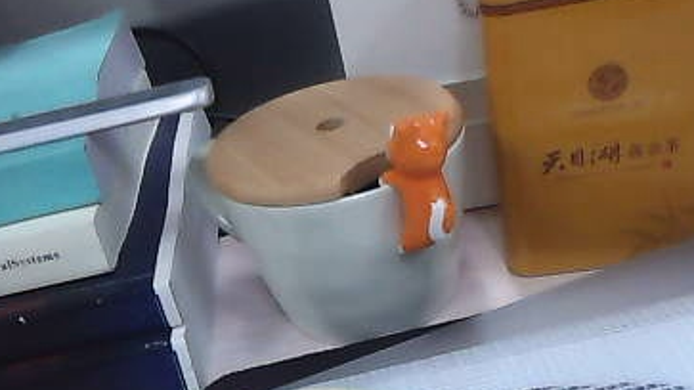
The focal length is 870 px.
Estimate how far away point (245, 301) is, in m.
0.400
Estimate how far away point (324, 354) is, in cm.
35.3
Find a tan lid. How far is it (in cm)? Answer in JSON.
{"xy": [312, 144], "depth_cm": 33.5}
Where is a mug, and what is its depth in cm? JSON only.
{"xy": [337, 272], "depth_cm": 32.9}
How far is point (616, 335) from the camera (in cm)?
28.4
